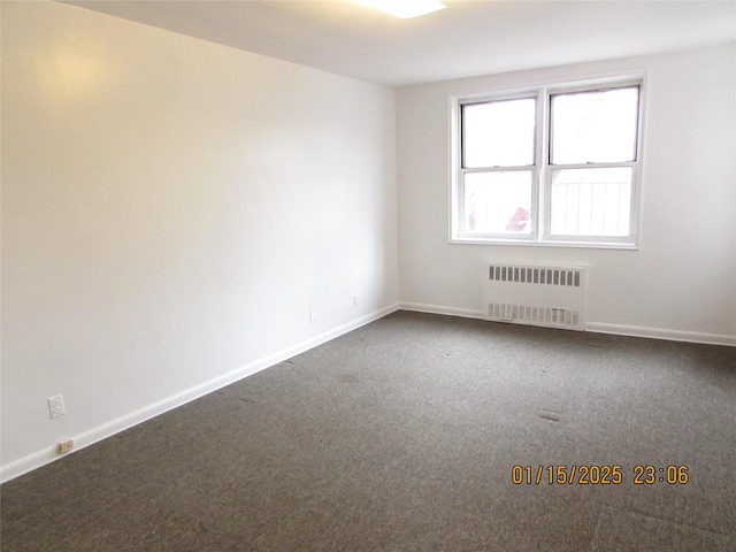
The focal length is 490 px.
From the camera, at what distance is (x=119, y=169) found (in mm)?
2848

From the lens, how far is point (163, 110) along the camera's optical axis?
3.07 meters

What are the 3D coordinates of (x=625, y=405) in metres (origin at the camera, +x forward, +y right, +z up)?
(3.09, 1.63, -0.82)

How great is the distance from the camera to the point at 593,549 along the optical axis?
1896mm

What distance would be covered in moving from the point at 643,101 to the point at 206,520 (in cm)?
452

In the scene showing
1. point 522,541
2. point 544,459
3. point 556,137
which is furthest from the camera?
point 556,137

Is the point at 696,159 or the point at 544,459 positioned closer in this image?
the point at 544,459

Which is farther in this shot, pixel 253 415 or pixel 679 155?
pixel 679 155

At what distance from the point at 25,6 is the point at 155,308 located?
5.67 feet

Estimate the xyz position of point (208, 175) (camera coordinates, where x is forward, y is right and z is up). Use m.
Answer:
(3.38, -1.11, 0.70)

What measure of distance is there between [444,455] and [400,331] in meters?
2.28

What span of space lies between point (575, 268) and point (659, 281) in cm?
70

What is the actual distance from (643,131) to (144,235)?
4.10 meters

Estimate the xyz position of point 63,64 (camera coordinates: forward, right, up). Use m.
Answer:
(2.56, -1.60, 1.11)

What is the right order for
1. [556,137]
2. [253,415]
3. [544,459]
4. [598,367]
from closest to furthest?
[544,459] → [253,415] → [598,367] → [556,137]

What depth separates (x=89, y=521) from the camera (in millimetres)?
2146

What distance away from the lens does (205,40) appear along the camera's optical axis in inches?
129

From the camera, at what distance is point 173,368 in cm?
325

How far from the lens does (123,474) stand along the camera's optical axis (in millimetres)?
2498

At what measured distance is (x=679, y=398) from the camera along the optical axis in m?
3.16

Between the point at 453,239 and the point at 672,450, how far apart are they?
122 inches

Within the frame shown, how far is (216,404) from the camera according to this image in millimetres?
3295

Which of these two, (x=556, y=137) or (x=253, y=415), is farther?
(x=556, y=137)
